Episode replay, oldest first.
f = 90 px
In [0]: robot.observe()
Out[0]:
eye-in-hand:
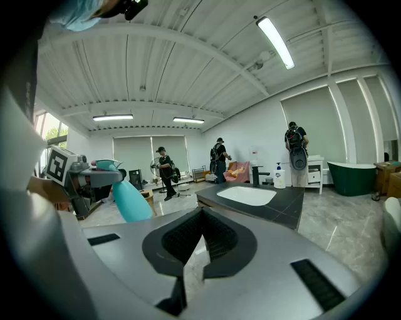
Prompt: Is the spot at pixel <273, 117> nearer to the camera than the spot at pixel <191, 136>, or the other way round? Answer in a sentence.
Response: Depth-wise, of the spot at pixel <191, 136> and the spot at pixel <273, 117>, the nearer is the spot at pixel <273, 117>.

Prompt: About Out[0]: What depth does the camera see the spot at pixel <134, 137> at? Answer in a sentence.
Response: Measured from the camera, the spot at pixel <134, 137> is 3.72 m away.

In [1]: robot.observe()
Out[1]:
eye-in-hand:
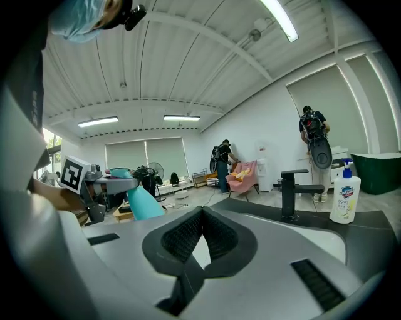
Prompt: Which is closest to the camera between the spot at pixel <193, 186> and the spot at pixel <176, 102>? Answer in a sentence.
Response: Comparing how far the spot at pixel <193, 186> and the spot at pixel <176, 102> are from the camera, the nearer is the spot at pixel <176, 102>.

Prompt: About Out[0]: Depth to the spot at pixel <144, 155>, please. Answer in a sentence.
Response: The z-distance from the camera to the spot at pixel <144, 155> is 3.95 m.

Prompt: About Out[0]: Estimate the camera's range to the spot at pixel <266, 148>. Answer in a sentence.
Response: The spot at pixel <266, 148> lies at roughly 2.65 m from the camera.

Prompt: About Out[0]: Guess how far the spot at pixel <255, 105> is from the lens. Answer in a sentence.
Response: The spot at pixel <255, 105> lies at roughly 2.74 m from the camera.

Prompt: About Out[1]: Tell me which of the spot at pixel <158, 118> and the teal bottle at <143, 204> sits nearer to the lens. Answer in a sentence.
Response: Of the spot at pixel <158, 118> and the teal bottle at <143, 204>, the shallower in depth is the teal bottle at <143, 204>.

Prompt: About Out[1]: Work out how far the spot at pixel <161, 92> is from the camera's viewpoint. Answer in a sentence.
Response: In camera coordinates, the spot at pixel <161, 92> has a depth of 1.89 m.

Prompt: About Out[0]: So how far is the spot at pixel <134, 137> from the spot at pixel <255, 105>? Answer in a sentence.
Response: Taking depth into account, the spot at pixel <134, 137> and the spot at pixel <255, 105> are 5.06 m apart.

